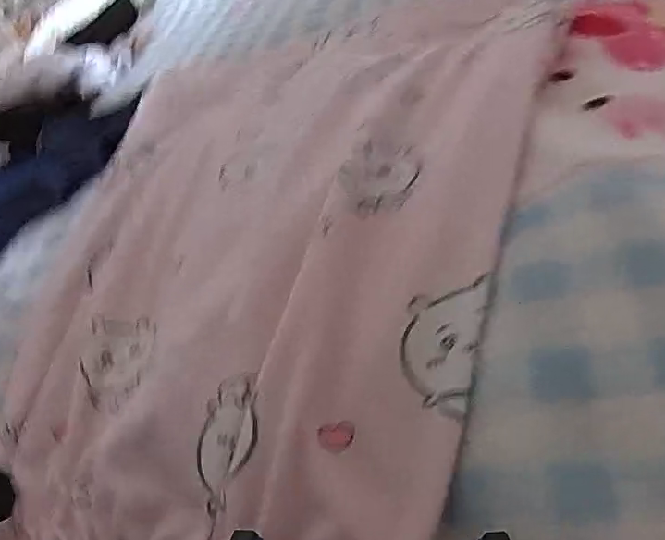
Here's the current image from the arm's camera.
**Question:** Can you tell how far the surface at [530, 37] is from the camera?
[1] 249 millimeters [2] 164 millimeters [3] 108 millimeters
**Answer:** 1

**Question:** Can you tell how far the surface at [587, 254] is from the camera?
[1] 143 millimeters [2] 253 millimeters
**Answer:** 1

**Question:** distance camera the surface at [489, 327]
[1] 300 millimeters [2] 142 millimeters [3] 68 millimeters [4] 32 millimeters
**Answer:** 2

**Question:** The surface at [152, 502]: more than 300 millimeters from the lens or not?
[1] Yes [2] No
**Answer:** 2

